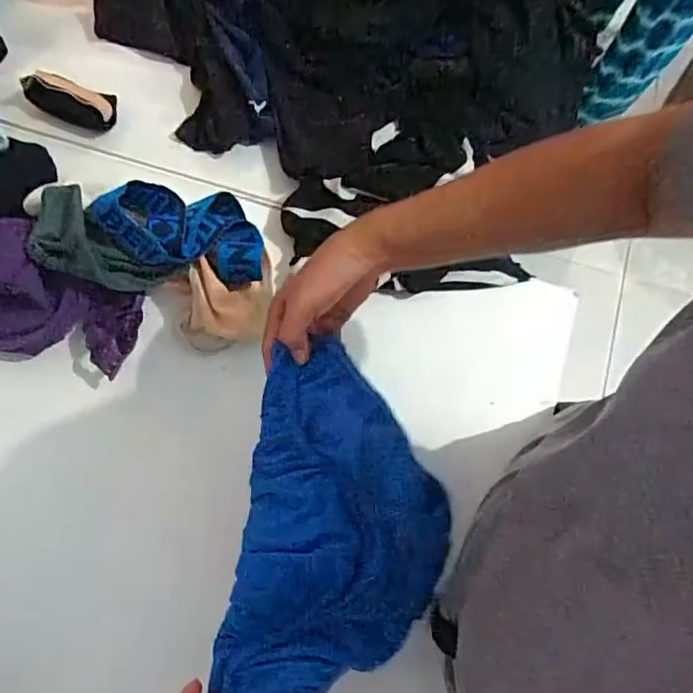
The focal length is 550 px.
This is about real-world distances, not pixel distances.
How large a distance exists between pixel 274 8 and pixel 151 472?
1.772 feet

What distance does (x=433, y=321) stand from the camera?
25.51 inches

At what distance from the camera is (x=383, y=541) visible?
1.321ft

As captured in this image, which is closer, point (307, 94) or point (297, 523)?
point (297, 523)

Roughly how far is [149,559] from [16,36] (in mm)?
638

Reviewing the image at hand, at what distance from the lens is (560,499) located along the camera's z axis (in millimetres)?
302

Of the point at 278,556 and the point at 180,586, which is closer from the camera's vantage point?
the point at 278,556

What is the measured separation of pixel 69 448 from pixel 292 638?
28.0 cm

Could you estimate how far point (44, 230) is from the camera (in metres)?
0.492

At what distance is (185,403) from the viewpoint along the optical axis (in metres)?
0.530

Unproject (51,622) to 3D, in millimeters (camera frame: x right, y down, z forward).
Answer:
(-272, 255, 449)

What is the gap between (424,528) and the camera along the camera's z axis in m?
0.414

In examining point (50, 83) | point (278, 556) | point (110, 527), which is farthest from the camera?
point (50, 83)

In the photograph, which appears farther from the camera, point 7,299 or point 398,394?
point 398,394

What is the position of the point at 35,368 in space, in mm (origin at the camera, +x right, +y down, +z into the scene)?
(-317, 24, 518)

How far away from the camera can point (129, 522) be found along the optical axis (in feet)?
1.639

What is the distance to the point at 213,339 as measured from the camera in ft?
1.780

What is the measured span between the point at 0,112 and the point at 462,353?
0.616 m

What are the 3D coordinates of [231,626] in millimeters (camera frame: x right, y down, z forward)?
(-86, 207, 377)

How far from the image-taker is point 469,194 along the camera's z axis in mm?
413

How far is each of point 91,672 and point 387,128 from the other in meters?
0.646

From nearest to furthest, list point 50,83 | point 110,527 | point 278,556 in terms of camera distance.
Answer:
point 278,556, point 110,527, point 50,83

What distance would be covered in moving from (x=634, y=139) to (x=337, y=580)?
1.124 feet
